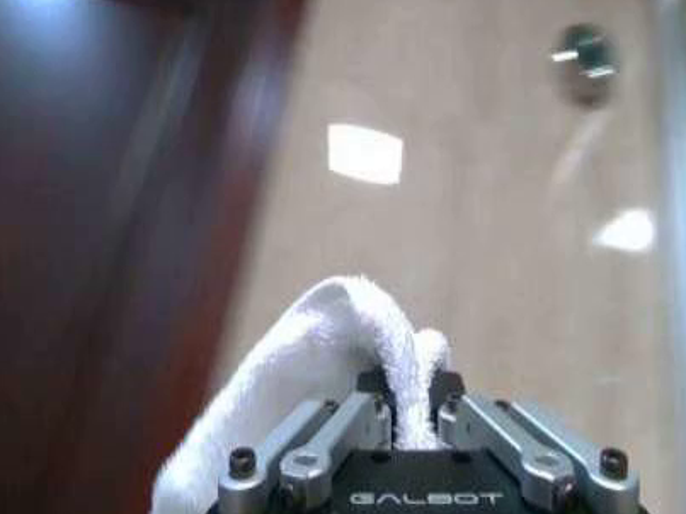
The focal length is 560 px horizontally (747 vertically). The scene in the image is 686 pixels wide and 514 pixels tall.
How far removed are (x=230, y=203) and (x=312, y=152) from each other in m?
0.113

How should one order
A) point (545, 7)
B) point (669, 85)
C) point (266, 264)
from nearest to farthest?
1. point (266, 264)
2. point (669, 85)
3. point (545, 7)

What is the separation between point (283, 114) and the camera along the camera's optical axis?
707 millimetres

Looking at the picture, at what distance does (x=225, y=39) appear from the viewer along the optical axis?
86.9cm

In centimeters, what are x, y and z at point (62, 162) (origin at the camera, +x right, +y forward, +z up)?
(-39.5, 79.8, 10.1)

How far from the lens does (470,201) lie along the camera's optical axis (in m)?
0.675

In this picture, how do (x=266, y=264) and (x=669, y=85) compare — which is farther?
(x=669, y=85)

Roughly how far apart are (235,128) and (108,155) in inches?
9.18

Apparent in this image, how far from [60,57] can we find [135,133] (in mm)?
167

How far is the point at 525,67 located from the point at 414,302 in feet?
1.030

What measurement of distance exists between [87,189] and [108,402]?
0.764 ft

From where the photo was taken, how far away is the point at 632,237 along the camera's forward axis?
664 millimetres

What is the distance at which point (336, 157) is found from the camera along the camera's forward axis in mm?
692

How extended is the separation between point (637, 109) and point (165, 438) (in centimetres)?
66.6

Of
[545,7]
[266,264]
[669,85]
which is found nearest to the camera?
[266,264]

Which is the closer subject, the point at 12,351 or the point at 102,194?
the point at 12,351

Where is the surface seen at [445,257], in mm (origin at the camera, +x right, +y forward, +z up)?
(121, 651, 0)

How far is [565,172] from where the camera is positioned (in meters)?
0.692

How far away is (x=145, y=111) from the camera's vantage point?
2.716ft

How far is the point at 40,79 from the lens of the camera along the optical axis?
84.4 centimetres

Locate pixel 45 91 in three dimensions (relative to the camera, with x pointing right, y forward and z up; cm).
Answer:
(-44.1, 83.6, 18.6)

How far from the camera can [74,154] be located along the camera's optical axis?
0.803m

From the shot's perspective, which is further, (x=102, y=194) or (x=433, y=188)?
(x=102, y=194)
